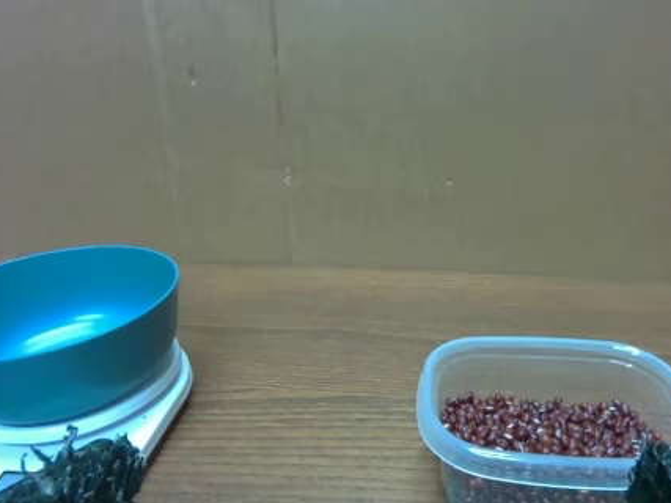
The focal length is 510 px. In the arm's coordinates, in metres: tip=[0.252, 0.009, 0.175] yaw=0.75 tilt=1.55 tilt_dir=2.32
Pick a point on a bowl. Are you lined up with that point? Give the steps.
Bowl: at (84, 308)
Where the gripper would land, going straight down: below the picture
Error right in the picture ≈ -0.252 m
Error up in the picture ≈ 0.296 m
Picture right, in the arm's axes = (cos(yaw), sin(yaw)) = (cos(0.75), sin(0.75)) = (0.732, 0.682)
Picture up, in the arm's axes = (-sin(yaw), cos(yaw)) = (-0.682, 0.732)
Move = error right · picture right + error up · picture up = -0.252 · (0.732, 0.682) + 0.296 · (-0.682, 0.732) = (-0.386, 0.045) m
Goal = tip + move = (0.252, 0.009) + (-0.386, 0.045) = (-0.134, 0.054) m
Length of the move = √((-0.386)² + 0.045²) = 0.389 m
Lined up (within 0.02 m)? 0.389 ≥ 0.02, so no
